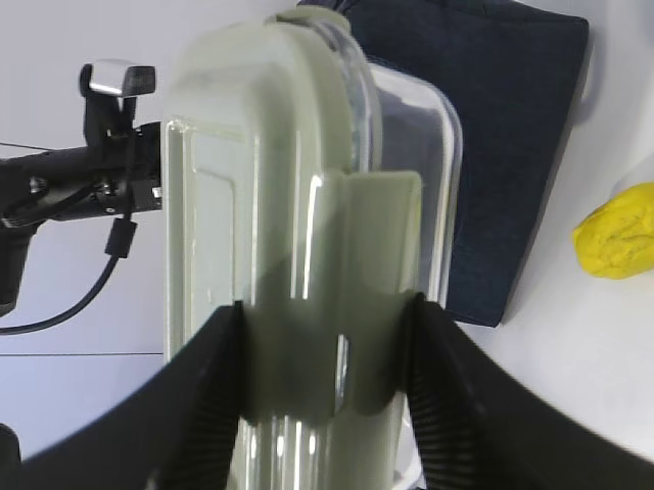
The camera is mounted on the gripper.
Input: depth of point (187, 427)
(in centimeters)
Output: 6.9 centimeters
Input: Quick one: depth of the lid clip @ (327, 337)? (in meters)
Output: 0.099 meters
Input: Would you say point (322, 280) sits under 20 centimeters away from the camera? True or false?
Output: true
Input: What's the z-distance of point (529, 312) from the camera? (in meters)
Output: 0.365 meters
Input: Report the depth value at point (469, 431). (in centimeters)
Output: 7.1 centimeters
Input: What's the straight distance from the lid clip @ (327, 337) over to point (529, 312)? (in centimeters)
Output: 30.6 centimeters
